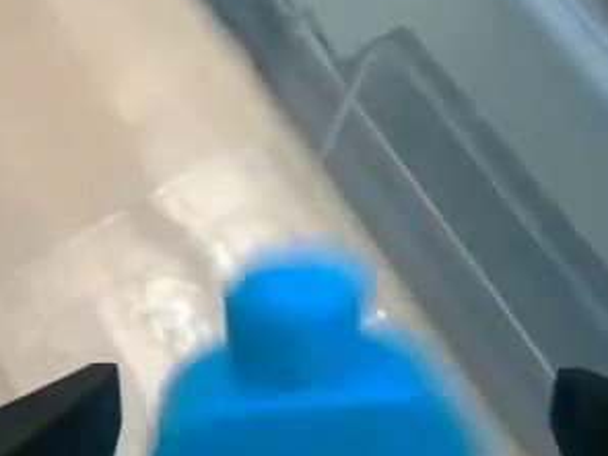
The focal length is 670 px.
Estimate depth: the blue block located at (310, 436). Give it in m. 0.107 m.
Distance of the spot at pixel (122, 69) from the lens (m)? 0.303 m.
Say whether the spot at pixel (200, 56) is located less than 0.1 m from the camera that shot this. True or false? False.
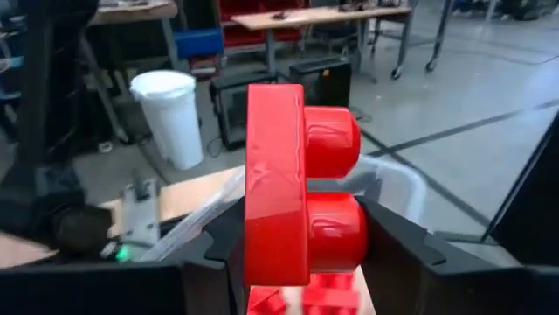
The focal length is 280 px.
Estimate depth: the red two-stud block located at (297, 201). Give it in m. 0.077 m.
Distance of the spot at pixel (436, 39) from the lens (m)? 3.479 m.
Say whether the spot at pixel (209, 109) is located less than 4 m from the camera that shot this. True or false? True.
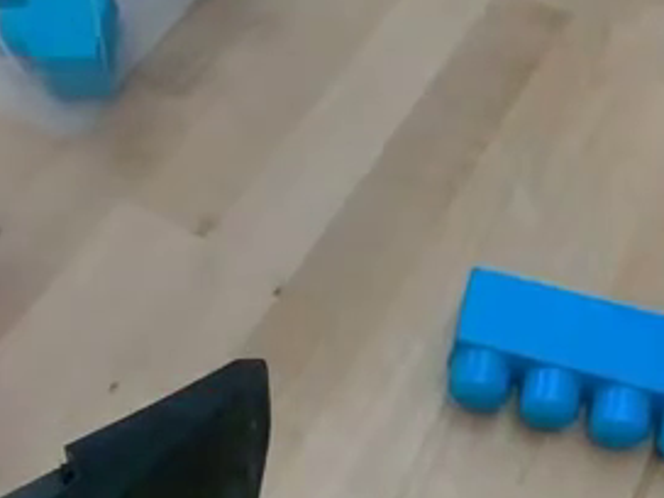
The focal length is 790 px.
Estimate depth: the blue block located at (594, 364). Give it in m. 0.337 m.
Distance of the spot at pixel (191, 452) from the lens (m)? 0.084 m.
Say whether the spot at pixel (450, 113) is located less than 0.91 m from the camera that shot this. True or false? True.
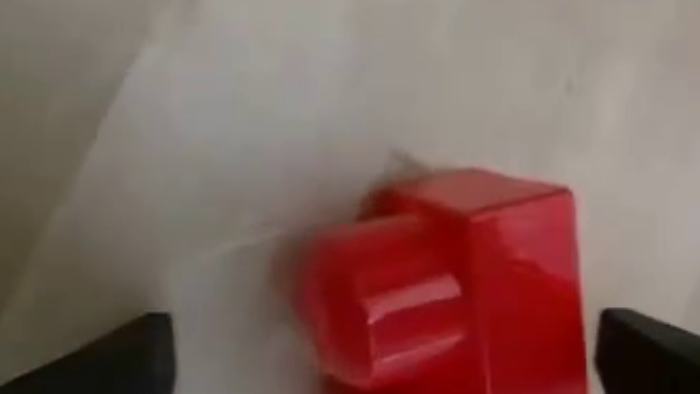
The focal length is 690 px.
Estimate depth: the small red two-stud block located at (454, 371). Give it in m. 0.108 m.
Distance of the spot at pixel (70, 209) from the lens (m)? 0.100 m.
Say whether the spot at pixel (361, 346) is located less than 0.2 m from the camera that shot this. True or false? True.
